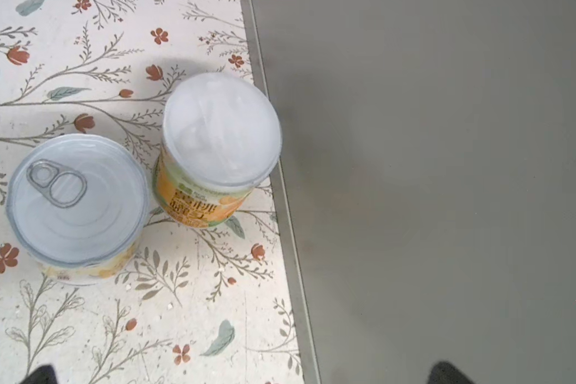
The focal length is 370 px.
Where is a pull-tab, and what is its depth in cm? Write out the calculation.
Position in the image: (48, 172)
Endpoints: (30, 164), (81, 198)
Apparent size = sqrt((81 - 30)**2 + (198 - 164)**2) = 61 px
Actual size ~ 3.4 cm
Depth = focal length * actual size / apparent size = 370 * 3.4 / 61 = 20.6 cm
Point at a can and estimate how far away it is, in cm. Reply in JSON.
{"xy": [77, 204], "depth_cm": 21.1}
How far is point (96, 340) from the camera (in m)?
0.24
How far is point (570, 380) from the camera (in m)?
0.12
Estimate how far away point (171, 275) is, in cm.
27.0
